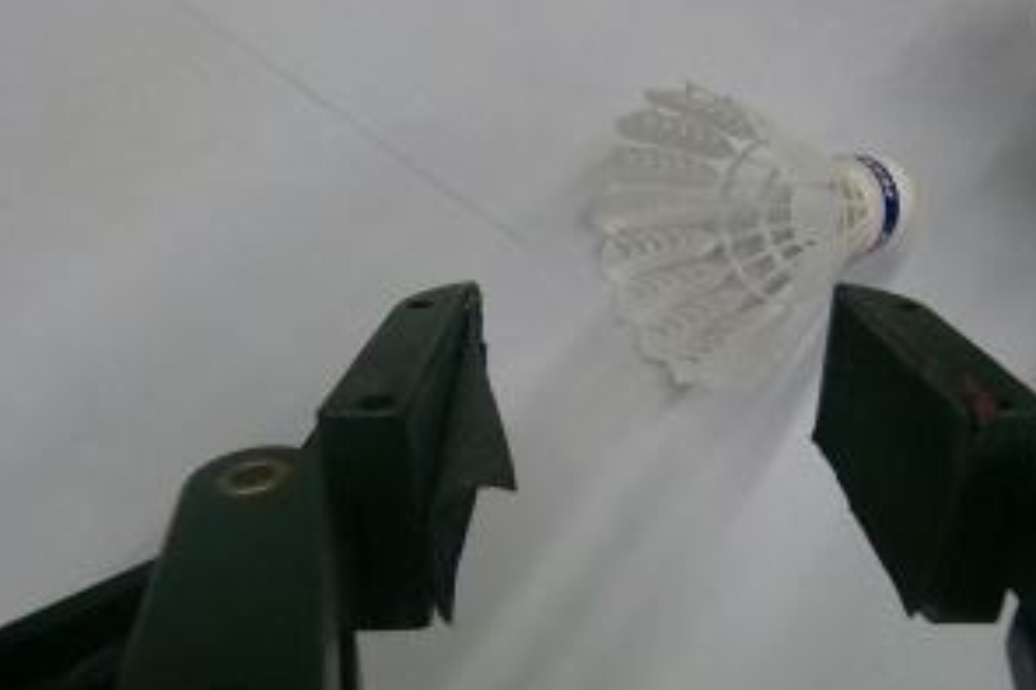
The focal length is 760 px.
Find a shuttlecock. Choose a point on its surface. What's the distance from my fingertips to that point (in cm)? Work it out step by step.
Where the fingertips would meet: at (650, 360), depth: about 10.8 cm
Shuttlecock: at (740, 236), depth: about 19.9 cm
Forward = object depth - fingertip depth = 19.9 - 10.8 = 9.1 cm
Right of the fingertips: about 2.7 cm
Down from the fingertips: about -3.6 cm
Distance = sqrt(forward^2 + right^2 + down^2) = sqrt(9.1^2 + 2.7^2 + (-3.6)^2) = 10.2 cm
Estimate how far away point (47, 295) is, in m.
0.159
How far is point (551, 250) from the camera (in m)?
0.189
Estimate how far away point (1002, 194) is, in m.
0.229
